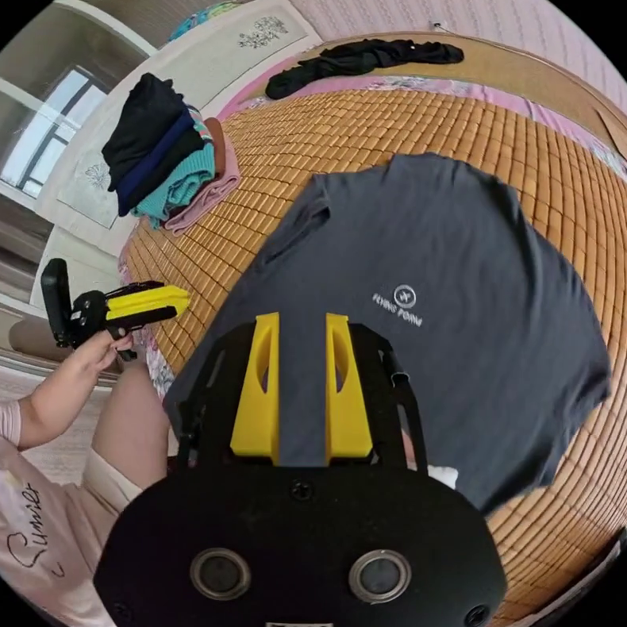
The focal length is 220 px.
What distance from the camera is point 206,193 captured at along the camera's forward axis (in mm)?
461

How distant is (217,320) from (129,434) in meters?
0.360

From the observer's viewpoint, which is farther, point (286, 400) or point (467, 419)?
point (286, 400)

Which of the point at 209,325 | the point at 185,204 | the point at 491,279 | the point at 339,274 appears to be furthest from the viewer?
the point at 185,204

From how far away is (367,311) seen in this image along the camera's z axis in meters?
0.268

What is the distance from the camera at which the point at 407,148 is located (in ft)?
1.020

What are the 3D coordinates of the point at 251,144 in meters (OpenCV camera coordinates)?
(-0.178, -0.508, 0.536)

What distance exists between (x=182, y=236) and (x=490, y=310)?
663 millimetres

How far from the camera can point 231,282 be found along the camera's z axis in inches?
14.86

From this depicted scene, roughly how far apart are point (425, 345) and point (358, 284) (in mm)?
113

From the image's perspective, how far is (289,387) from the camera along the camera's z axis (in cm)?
27.6

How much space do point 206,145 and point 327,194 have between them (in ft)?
1.074

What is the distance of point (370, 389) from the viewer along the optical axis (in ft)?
0.250

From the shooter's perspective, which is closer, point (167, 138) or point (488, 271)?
point (488, 271)

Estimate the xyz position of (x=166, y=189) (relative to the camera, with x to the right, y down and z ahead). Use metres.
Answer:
(-0.329, -0.282, 0.387)

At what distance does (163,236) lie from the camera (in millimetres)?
587

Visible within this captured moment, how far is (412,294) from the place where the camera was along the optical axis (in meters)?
0.251

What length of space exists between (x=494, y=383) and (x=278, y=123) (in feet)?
2.572

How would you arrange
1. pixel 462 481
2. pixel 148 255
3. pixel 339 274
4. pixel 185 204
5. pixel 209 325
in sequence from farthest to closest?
pixel 148 255
pixel 185 204
pixel 209 325
pixel 339 274
pixel 462 481

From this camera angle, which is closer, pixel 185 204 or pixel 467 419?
pixel 467 419

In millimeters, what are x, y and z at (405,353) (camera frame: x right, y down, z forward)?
(103, 44, 236)

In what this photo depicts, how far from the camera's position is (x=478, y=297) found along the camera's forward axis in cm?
21.6

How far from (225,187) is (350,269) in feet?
1.302
